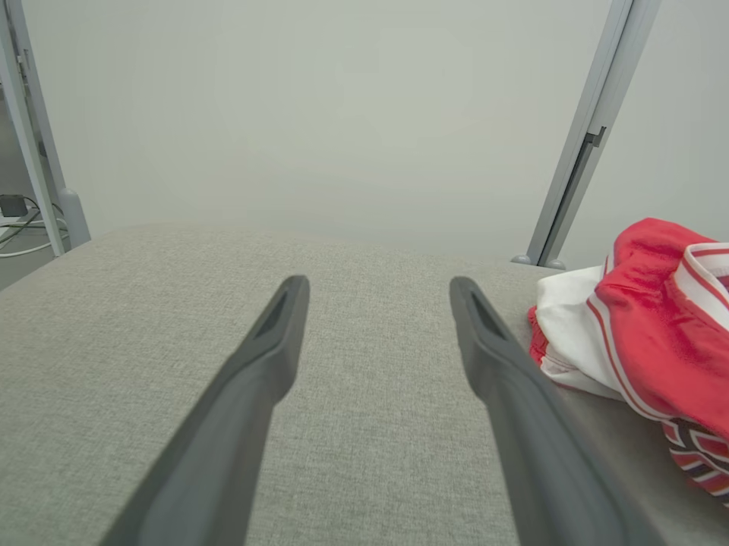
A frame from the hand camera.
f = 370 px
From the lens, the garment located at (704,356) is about 175 millimetres away.
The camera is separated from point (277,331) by 86 millimetres.
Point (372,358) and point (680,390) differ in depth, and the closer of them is point (680,390).
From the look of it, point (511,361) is 74 millimetres from the camera.
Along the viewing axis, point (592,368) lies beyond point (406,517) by 43 millimetres.
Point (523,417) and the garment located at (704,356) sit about 183 millimetres from each other.
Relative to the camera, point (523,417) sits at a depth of 65 millimetres.
